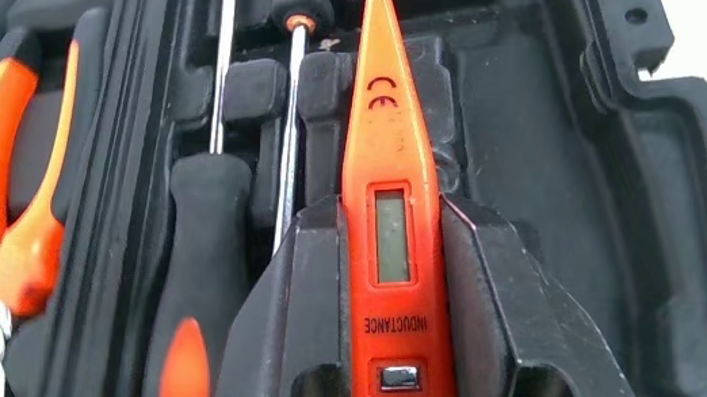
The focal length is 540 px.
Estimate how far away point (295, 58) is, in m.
0.155
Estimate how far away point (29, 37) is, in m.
0.190
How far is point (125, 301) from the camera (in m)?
0.133
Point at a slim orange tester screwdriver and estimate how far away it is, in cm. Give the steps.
Position in the image: (388, 144)
Endpoints: (346, 219), (439, 216)
Apparent size = √((439 − 346)² + (219 − 216)²) = 93 px
Physical size ≈ 1.5 cm
Depth = focal length × physical size ÷ apparent size = 540 × 1.5 ÷ 93 = 8.7 cm
